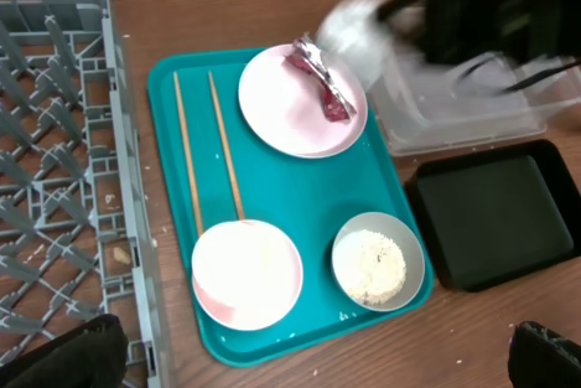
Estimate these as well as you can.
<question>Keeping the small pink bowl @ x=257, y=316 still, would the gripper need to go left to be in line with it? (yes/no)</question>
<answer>yes</answer>
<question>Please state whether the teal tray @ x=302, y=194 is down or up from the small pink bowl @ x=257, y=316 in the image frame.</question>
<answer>up</answer>
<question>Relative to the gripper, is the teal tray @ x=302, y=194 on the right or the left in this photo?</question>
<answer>left</answer>
